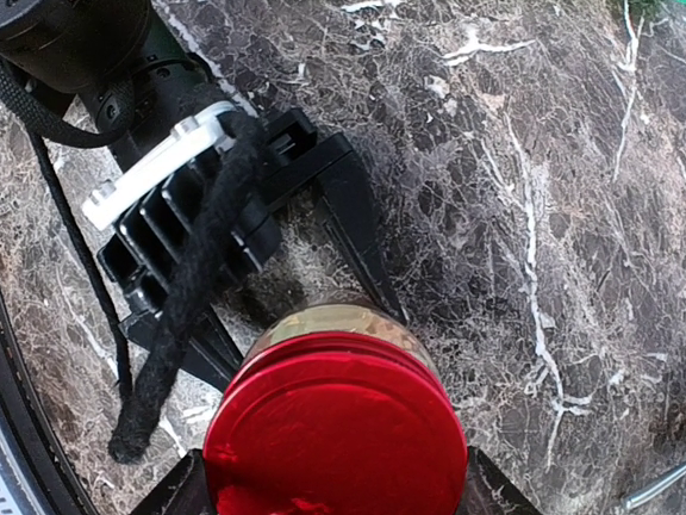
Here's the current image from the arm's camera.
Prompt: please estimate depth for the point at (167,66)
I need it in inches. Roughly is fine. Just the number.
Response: 6

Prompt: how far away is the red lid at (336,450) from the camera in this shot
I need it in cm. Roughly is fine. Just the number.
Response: 8

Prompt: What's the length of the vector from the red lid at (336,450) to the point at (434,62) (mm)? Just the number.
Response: 224

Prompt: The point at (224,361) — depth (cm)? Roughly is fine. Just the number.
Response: 16

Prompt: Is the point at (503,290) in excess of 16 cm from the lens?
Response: yes

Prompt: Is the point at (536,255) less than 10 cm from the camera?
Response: no

